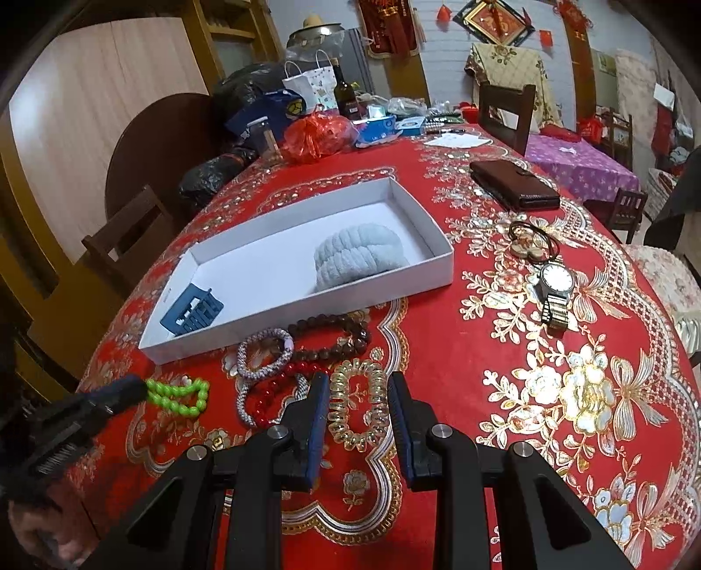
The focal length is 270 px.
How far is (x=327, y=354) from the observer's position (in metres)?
0.201

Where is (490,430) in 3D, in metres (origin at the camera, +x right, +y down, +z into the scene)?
(0.084, 0.073, 0.138)

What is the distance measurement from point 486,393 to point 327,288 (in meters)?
0.144

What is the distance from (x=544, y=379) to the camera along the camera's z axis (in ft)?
0.481

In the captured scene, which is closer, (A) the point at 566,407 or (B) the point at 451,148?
(A) the point at 566,407

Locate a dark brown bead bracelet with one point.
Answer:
(332, 335)

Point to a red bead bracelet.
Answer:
(270, 393)

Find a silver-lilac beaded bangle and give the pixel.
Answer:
[262,353]

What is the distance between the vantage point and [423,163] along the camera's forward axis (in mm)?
462

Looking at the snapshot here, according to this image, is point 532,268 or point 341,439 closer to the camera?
point 341,439

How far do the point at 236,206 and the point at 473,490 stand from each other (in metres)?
0.663

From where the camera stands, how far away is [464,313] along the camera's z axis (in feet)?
0.666

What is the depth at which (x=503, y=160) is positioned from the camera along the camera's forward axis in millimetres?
370

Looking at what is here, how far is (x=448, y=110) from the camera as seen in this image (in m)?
0.850

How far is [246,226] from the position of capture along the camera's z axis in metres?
0.369

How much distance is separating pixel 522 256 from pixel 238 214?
0.521 metres

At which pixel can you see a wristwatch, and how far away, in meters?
[555, 289], 0.178 meters

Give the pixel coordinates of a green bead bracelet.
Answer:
(179, 397)

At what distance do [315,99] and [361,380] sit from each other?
114.2cm

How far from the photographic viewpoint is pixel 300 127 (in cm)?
64.4

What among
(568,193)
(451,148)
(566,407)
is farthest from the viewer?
(451,148)

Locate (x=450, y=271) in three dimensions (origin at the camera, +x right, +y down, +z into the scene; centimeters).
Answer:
(8.3, -3.4, 21.7)

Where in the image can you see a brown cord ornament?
(532, 241)
